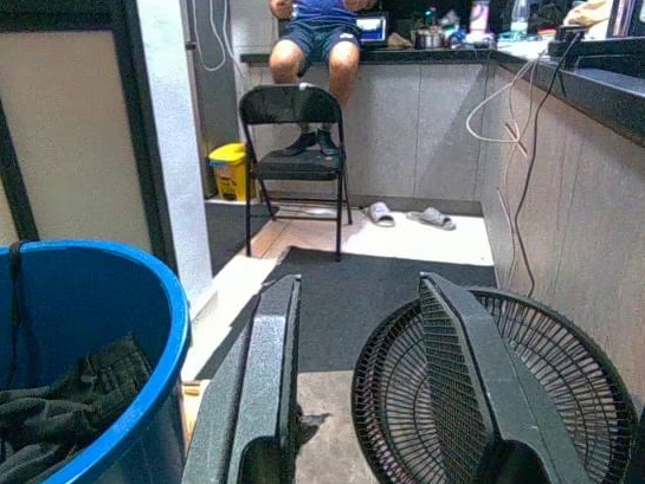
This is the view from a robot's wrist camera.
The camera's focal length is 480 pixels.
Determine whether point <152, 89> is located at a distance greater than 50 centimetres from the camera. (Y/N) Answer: Y
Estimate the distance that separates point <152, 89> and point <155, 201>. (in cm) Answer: Best guess: 27.9 centimetres.
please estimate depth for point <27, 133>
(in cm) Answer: The depth is 93.2 centimetres.
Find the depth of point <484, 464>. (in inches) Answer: 2.8 inches, roughly.
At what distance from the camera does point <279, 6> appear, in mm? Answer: It's roughly 1990 millimetres from the lens.
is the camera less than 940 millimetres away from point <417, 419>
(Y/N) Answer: Y
